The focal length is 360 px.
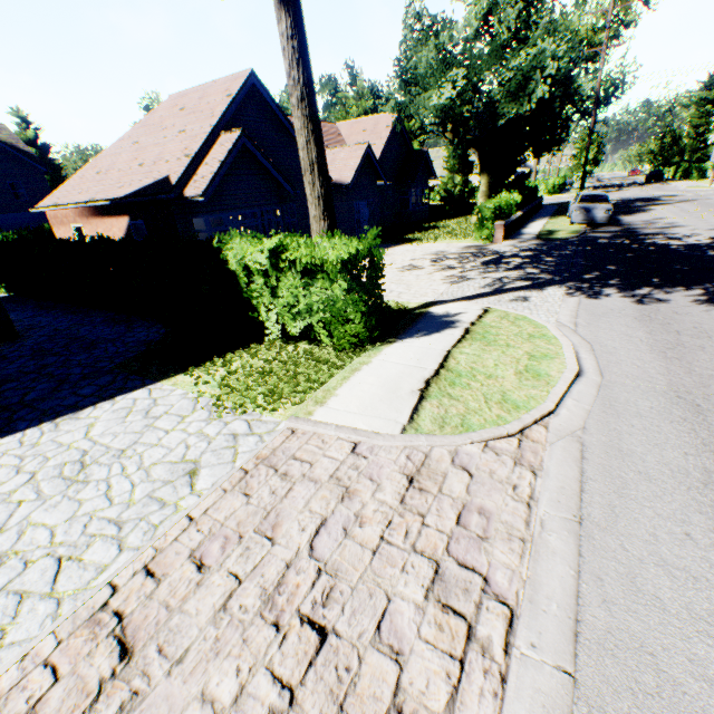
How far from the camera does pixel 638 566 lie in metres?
2.97

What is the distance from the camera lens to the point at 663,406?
4871mm

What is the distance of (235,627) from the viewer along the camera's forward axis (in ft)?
9.08

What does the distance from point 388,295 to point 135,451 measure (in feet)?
25.9

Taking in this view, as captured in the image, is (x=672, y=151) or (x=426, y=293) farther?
(x=672, y=151)

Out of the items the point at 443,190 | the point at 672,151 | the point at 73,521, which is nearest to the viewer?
the point at 73,521

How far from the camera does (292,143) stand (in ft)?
59.7

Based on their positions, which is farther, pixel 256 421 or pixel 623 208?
pixel 623 208

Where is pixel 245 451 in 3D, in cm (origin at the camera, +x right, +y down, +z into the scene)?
(-148, 126, 477)

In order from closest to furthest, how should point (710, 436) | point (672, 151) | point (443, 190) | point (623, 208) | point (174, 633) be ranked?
point (174, 633) → point (710, 436) → point (623, 208) → point (443, 190) → point (672, 151)

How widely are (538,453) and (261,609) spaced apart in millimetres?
3356

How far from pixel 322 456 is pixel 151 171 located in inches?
594

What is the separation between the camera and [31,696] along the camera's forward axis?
251cm

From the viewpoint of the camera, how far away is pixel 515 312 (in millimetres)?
8344

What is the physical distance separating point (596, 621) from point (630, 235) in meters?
18.9

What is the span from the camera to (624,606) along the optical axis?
2.70 m

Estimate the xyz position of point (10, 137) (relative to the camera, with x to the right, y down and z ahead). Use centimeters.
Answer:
(-3275, -2072, 3375)

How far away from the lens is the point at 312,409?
5.39 metres

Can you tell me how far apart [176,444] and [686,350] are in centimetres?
847

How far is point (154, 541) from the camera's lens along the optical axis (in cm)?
359

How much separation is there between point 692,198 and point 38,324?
42.9 metres

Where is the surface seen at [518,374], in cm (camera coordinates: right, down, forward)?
(262, 28, 580)

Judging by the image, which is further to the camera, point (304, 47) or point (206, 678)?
point (304, 47)
